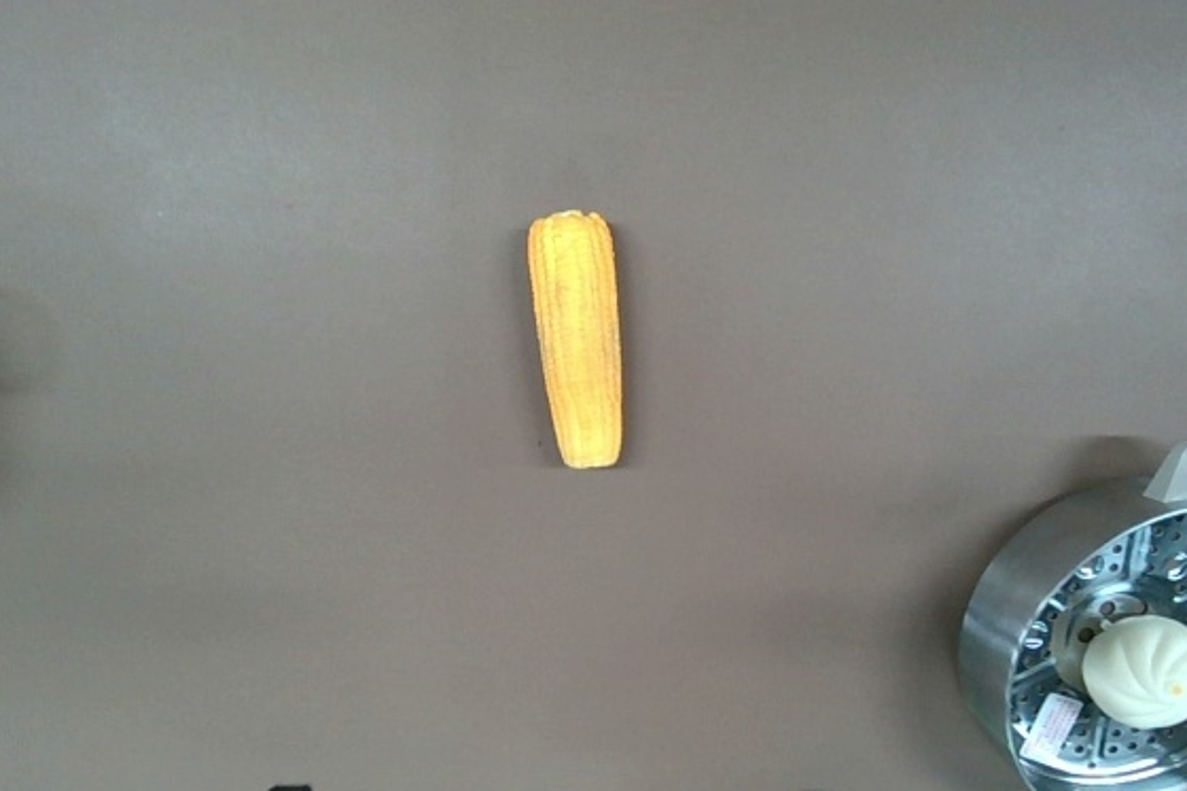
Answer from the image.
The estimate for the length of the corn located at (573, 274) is six inches.
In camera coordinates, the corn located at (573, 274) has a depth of nineteen inches.
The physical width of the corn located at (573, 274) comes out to two inches.
